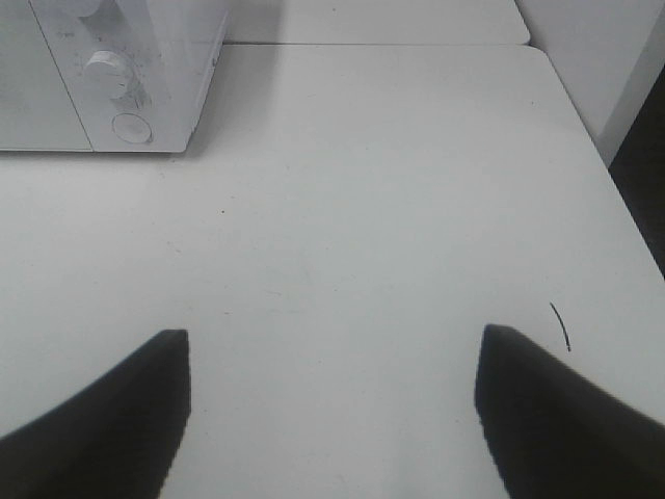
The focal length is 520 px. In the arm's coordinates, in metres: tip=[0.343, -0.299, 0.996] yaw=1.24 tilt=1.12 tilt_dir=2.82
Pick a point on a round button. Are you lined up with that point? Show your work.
Round button: at (131, 127)
Spot straight below the gripper: below the image
Gap right in the image ≈ -0.183 m
Gap up in the image ≈ 0.351 m
Image right, in the arm's axes = (cos(yaw), sin(yaw)) = (cos(1.24), sin(1.24)) = (0.325, 0.946)
Image up, in the arm's axes = (-sin(yaw), cos(yaw)) = (-0.946, 0.325)
Move = gap right × image right + gap up × image up = -0.183 × (0.325, 0.946) + 0.351 × (-0.946, 0.325) = (-0.392, -0.059) m
Target = tip + move = (0.343, -0.299) + (-0.392, -0.059) = (-0.049, -0.358) m
Length of the move = √((-0.392)² + (-0.059)²) = 0.396 m
Lined up (within 0.02 m)? 0.396 ≥ 0.02, so no
